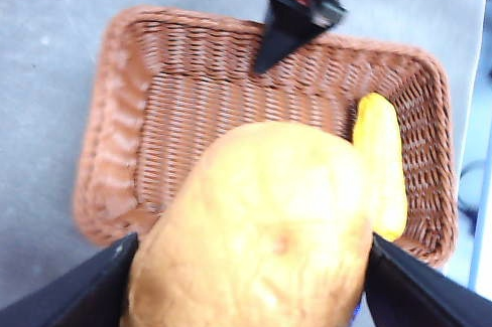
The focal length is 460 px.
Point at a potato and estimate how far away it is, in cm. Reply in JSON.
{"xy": [250, 259], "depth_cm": 9.9}
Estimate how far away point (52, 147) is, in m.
0.481
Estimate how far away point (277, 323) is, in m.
0.096
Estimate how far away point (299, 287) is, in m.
0.099
